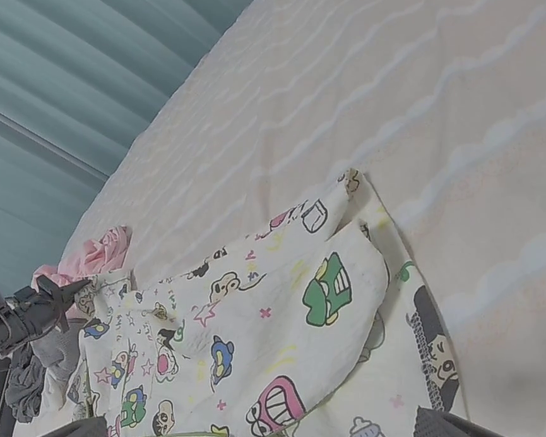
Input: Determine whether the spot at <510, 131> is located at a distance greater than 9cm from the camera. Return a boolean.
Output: true
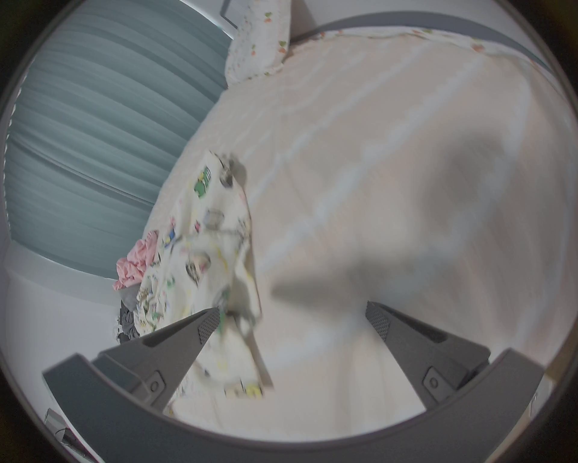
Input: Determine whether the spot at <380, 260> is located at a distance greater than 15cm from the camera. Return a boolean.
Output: false
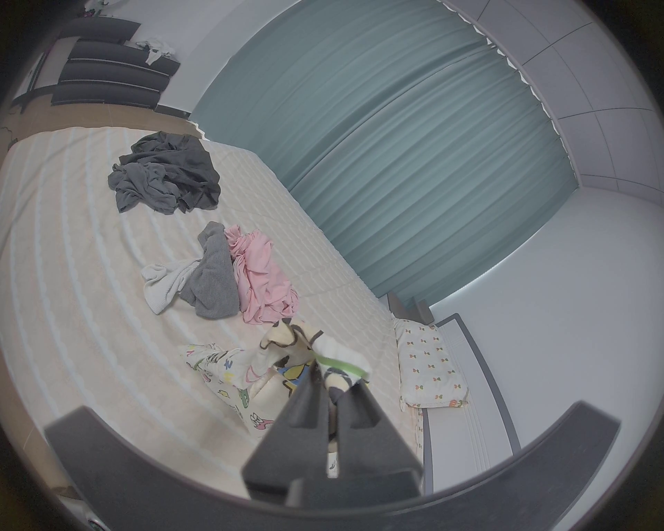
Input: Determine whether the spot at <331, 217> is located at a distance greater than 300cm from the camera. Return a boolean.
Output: false
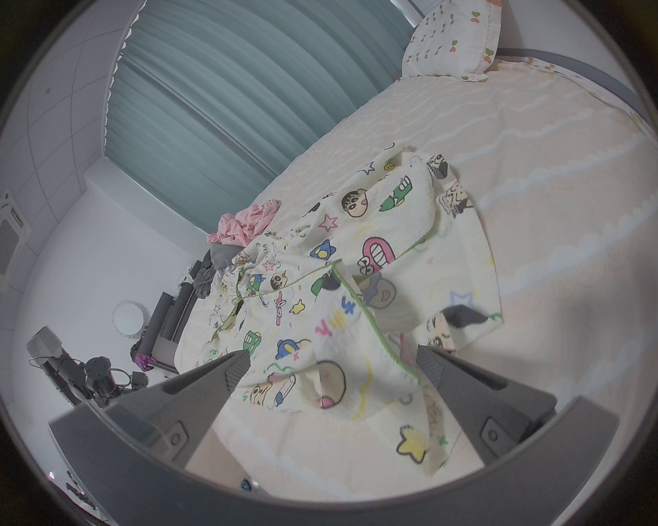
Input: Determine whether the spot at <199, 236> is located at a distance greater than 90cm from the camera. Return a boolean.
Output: true
